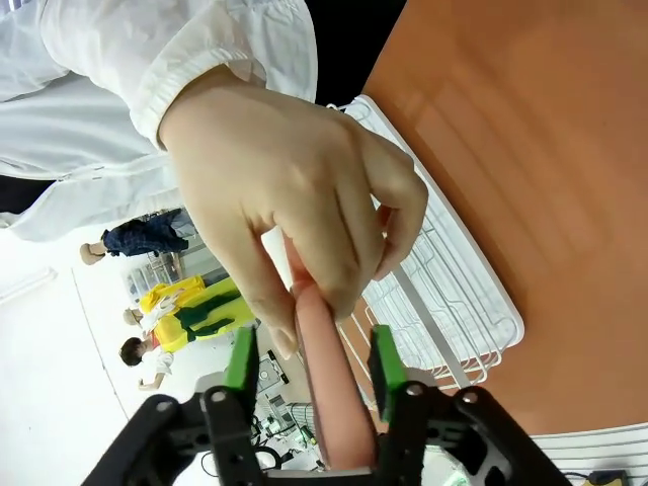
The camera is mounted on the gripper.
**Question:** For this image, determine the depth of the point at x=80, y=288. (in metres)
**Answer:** ~3.92 metres

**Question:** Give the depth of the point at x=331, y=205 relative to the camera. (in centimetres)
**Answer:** ~17 centimetres

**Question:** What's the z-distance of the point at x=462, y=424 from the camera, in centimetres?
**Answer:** ~10 centimetres

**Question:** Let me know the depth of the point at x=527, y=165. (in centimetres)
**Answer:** ~35 centimetres

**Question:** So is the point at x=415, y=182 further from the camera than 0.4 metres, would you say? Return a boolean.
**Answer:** false

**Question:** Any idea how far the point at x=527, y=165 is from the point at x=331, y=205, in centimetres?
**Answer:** ~28 centimetres

